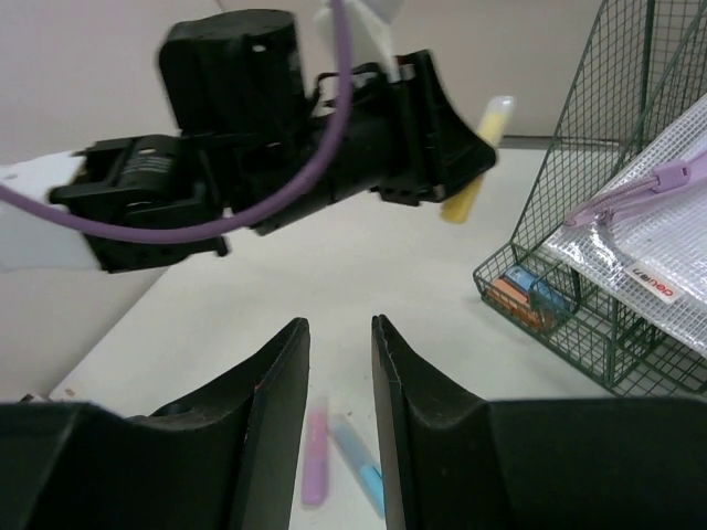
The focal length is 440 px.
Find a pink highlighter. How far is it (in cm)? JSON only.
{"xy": [315, 477], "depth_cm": 44.7}
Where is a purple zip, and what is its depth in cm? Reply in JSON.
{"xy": [636, 198], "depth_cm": 23.4}
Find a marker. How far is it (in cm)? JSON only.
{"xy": [355, 452], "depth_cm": 46.1}
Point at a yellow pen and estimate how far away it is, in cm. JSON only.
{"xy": [499, 109], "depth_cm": 36.1}
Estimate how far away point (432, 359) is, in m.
0.500
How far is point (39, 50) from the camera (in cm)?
64.1
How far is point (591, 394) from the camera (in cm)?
41.0
